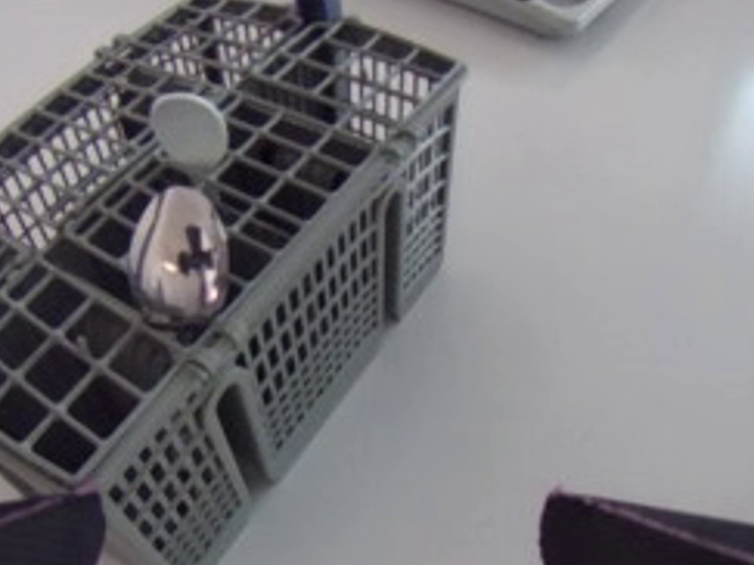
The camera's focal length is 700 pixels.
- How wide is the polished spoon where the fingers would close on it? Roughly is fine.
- 1 inch
